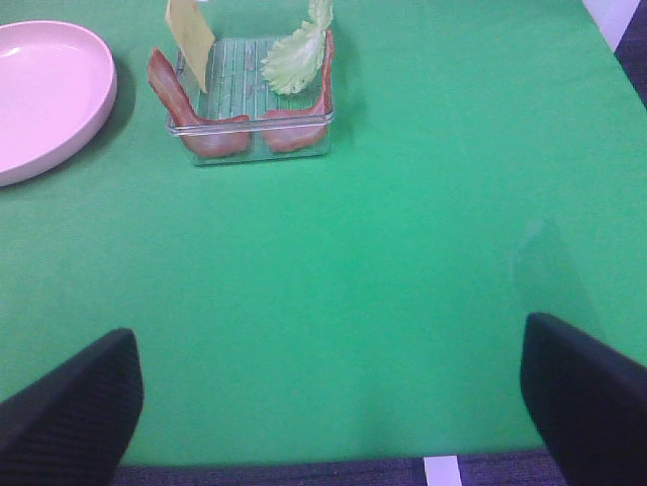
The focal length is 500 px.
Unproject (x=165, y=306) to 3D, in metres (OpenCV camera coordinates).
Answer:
(-0.113, 0.058, 0.363)

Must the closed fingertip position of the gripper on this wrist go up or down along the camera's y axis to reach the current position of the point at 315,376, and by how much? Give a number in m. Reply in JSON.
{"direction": "down", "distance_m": 0.067}

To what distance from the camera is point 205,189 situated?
422 millimetres

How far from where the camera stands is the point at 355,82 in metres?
0.487

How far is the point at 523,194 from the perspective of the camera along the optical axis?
15.76 inches

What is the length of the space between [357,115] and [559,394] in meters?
0.381

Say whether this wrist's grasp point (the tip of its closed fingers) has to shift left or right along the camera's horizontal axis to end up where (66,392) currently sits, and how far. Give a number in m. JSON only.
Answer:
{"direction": "left", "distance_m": 0.045}

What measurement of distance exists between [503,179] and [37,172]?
1.267 feet

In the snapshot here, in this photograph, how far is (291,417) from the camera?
31.6 centimetres

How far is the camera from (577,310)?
0.344m

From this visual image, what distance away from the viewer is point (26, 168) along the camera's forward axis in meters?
0.415

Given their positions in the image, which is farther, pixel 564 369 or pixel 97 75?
pixel 97 75

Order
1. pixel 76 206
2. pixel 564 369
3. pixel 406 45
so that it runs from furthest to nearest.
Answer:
1. pixel 406 45
2. pixel 76 206
3. pixel 564 369

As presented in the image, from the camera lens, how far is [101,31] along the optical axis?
55.1 centimetres

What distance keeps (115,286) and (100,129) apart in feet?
0.556

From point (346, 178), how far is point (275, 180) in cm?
5.9

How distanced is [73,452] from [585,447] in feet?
0.308

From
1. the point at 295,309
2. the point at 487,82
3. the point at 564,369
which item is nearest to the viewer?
the point at 564,369

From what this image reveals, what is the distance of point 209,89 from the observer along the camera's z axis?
48.9cm

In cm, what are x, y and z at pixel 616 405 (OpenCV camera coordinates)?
(4.9, 3.1, 8.6)

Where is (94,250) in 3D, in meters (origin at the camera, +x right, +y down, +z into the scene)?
(-0.177, 0.020, 0.393)

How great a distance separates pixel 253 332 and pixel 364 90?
25.5 centimetres

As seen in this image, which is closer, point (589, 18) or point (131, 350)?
point (131, 350)

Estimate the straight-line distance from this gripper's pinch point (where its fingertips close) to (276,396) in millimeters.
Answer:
220

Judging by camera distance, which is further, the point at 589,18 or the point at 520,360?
the point at 589,18

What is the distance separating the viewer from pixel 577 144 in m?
0.426

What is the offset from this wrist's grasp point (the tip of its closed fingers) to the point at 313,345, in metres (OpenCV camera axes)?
(-0.007, 0.050, 0.220)
